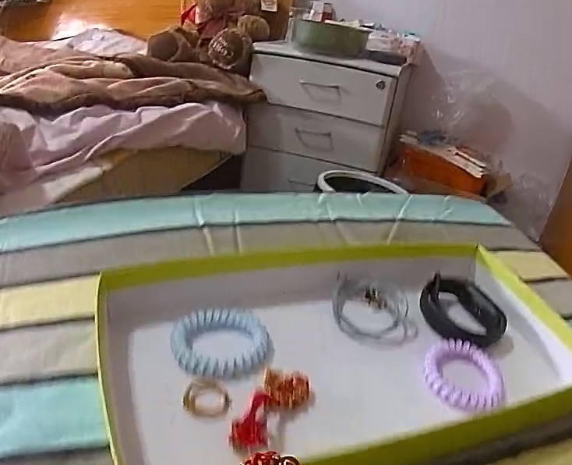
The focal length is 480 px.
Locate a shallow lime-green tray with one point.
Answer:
(539, 406)

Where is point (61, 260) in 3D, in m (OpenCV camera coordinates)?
(-0.168, 0.012, 0.333)

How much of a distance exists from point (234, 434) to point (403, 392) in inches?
3.93

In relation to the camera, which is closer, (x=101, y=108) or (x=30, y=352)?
(x=30, y=352)

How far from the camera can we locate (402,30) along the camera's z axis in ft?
5.077

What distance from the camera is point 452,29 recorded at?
149.0cm

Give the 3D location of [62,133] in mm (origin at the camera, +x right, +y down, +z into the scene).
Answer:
(-416, -215, 839)

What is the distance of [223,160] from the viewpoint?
1.324 m

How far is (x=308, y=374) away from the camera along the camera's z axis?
25.0 centimetres

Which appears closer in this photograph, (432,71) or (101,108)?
(101,108)

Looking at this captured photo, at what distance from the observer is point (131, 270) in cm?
27.3

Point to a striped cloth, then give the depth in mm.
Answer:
(9, 317), 268 mm

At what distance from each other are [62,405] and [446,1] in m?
1.679

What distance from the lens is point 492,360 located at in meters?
0.281

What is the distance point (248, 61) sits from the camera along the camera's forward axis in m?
1.278

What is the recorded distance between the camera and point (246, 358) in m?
0.245

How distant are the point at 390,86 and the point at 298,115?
10.27 inches

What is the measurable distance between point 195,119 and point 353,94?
1.367ft

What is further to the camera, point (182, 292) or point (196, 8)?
point (196, 8)
